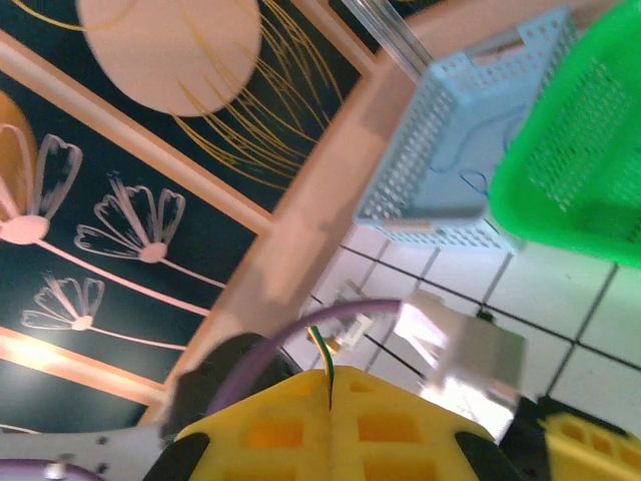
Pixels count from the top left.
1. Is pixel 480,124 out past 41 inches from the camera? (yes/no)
no
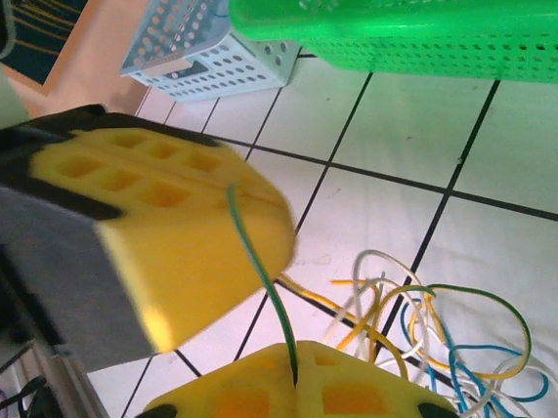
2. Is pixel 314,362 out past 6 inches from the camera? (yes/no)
no
